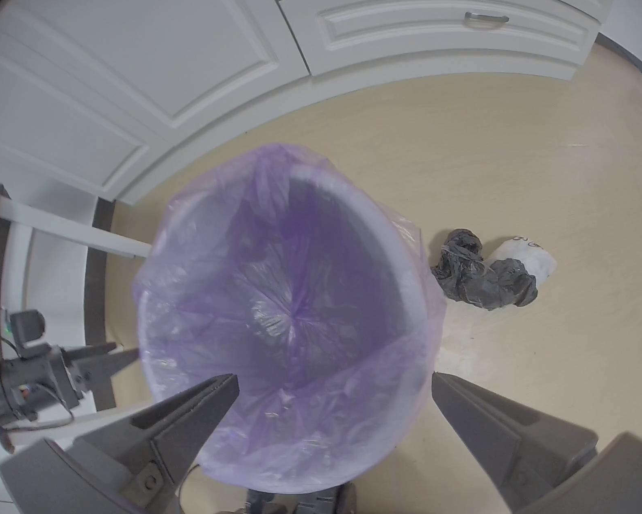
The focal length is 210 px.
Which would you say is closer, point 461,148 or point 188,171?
point 461,148

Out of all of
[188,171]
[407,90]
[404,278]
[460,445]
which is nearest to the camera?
[404,278]

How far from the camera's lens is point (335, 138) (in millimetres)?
426

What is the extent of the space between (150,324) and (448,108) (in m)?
0.607

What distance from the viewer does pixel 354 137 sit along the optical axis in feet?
1.350

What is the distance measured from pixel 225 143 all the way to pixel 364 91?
1.305 feet

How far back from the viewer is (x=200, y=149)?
0.533 metres

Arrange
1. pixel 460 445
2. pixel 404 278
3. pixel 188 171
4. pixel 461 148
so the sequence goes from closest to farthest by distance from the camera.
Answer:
pixel 404 278 → pixel 460 445 → pixel 461 148 → pixel 188 171

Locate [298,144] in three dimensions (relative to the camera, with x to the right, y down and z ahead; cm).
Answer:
(-5.3, -25.7, 45.2)

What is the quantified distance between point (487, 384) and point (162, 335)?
1.418 ft

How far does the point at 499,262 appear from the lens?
21.6cm

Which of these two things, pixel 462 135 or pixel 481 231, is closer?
pixel 481 231

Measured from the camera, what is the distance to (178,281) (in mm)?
168

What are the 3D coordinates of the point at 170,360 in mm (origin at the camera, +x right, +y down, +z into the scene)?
(-133, 88, 149)

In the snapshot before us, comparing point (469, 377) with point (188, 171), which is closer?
point (469, 377)

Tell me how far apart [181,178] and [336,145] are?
1.592 ft

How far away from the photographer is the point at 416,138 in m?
0.368

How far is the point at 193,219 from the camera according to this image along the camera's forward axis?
15.8cm

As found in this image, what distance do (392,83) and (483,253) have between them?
0.449m

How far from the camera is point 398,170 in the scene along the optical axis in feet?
1.201

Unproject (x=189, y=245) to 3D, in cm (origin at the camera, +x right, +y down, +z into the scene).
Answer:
(-11.4, -1.2, 16.6)

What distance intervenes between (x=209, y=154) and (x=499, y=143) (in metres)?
0.724

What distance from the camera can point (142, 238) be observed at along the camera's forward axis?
0.582 metres
